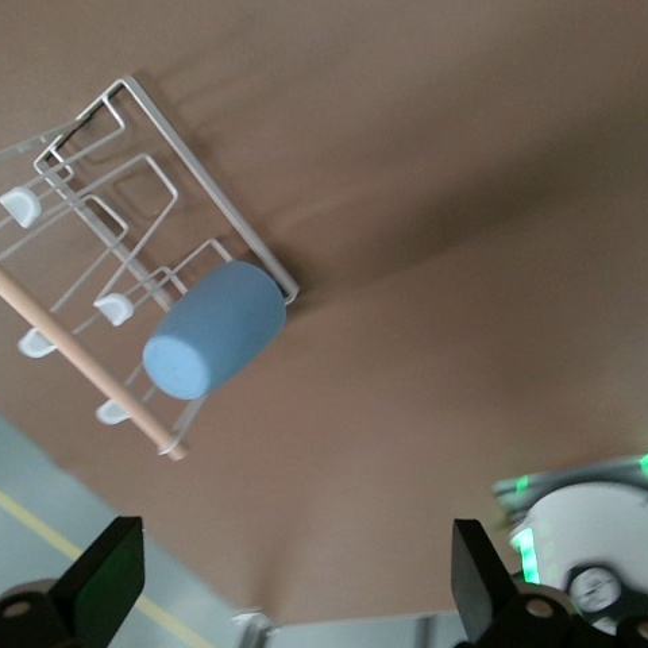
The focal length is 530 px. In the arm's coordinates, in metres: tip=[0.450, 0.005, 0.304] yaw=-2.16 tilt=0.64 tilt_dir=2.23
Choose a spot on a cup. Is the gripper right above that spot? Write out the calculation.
Cup: at (215, 331)
Going straight down, the gripper lands at: (409, 159)
Offset right in the image ~ -0.120 m
Offset up in the image ~ -0.087 m
Image right, in the arm's axes = (cos(yaw), sin(yaw)) = (cos(-2.16), sin(-2.16)) = (-0.556, -0.831)
Image up, in the arm's axes = (-sin(yaw), cos(yaw)) = (0.831, -0.556)
Move = offset right * image right + offset up * image up = -0.120 * (-0.556, -0.831) + (-0.087) * (0.831, -0.556) = (-0.006, 0.148) m
Goal = tip + move = (0.450, 0.005) + (-0.006, 0.148) = (0.444, 0.153) m
Distance to move = sqrt((-0.006)**2 + 0.148**2) = 0.148 m
Lined up (within 0.02 m)? 0.148 >= 0.02, so no
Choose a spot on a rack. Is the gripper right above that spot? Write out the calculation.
Rack: at (128, 176)
Going straight down, the gripper lands at: (409, 159)
Offset right in the image ~ -0.242 m
Offset up in the image ~ -0.030 m
Image right, in the arm's axes = (cos(yaw), sin(yaw)) = (cos(-2.16), sin(-2.16)) = (-0.556, -0.831)
Image up, in the arm's axes = (-sin(yaw), cos(yaw)) = (0.831, -0.556)
Move = offset right * image right + offset up * image up = -0.242 * (-0.556, -0.831) + (-0.030) * (0.831, -0.556) = (0.110, 0.218) m
Goal = tip + move = (0.450, 0.005) + (0.110, 0.218) = (0.560, 0.223) m
Distance to move = sqrt(0.110**2 + 0.218**2) = 0.244 m
Lined up (within 0.02 m)? 0.244 >= 0.02, so no
